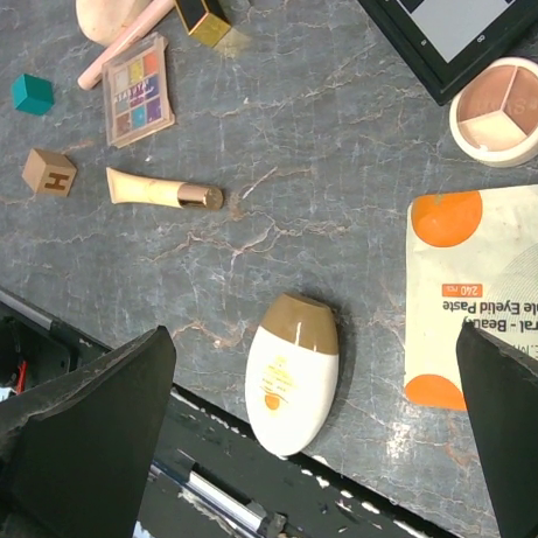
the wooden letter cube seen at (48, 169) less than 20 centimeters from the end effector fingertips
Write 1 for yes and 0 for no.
0
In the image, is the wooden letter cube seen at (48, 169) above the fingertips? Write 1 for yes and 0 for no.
1
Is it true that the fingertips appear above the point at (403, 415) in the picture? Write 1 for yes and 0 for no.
1
